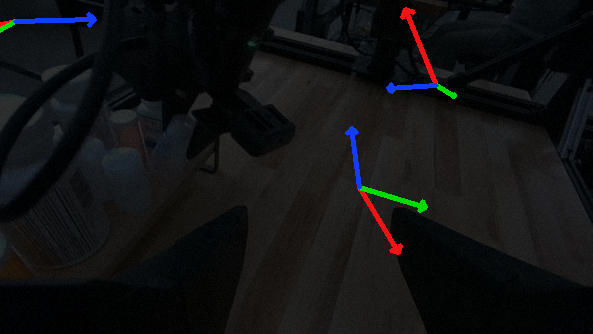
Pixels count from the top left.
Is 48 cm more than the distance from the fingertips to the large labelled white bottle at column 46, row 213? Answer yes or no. Yes
